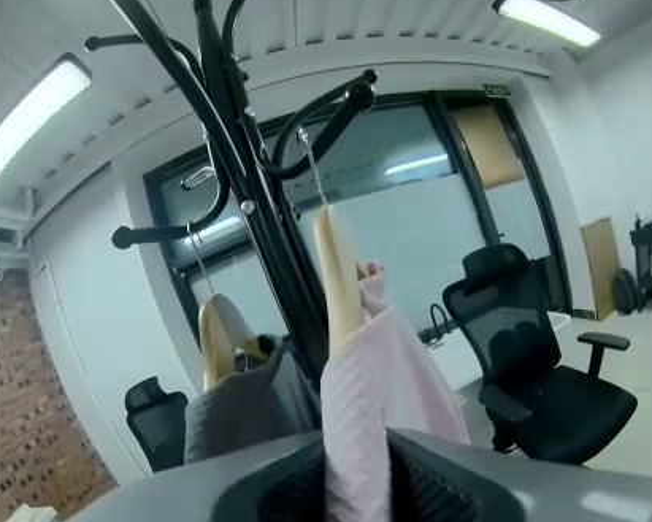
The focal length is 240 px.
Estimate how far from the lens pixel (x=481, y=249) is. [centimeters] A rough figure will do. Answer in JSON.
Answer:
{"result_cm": 95}
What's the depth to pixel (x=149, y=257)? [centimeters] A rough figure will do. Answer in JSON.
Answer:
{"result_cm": 153}
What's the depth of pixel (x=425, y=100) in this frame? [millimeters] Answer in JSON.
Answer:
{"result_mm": 2040}
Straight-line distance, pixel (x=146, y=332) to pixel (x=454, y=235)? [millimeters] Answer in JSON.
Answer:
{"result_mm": 2420}
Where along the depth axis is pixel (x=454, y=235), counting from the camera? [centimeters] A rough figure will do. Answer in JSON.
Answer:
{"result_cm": 189}
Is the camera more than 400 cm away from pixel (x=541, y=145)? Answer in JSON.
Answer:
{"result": false}
